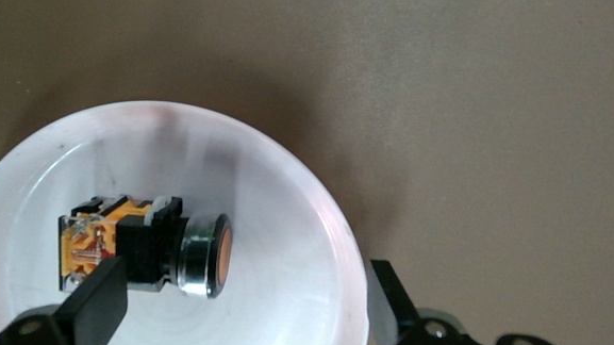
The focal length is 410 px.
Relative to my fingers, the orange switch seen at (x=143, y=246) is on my left.
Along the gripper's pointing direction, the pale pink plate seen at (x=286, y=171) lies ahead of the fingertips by 0.019 metres.
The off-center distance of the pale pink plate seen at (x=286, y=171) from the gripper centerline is 0.015 metres to the right.
